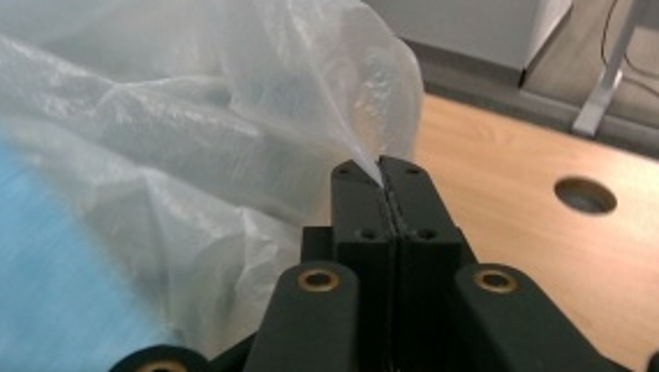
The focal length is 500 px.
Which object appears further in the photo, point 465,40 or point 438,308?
point 465,40

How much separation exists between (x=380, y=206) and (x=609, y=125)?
1778 mm

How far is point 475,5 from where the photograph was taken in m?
1.736

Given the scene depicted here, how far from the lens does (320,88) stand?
0.467ft

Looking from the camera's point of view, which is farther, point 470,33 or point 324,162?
point 470,33

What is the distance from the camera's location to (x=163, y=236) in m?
0.130

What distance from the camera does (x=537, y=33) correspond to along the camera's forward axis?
1.742 m

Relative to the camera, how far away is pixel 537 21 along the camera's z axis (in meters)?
1.685

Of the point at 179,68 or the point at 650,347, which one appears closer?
the point at 179,68

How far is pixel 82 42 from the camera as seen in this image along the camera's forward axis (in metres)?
0.159

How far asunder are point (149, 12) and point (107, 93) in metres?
0.032

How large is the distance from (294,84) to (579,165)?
0.384m

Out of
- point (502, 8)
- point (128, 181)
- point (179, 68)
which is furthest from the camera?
point (502, 8)

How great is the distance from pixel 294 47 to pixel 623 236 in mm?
341

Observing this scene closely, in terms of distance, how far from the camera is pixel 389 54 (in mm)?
162

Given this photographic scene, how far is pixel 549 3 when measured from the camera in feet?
5.751

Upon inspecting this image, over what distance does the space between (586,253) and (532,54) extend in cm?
159.6

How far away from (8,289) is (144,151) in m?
0.058

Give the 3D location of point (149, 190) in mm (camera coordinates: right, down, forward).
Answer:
(-48, 1, 133)

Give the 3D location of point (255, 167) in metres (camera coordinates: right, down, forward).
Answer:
(-0.022, -0.005, 0.147)

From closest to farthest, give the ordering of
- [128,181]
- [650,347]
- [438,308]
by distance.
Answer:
[438,308]
[128,181]
[650,347]

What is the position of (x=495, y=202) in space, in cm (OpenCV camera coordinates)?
(13.6, 1.3, 41.1)

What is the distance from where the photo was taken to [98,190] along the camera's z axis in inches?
5.14
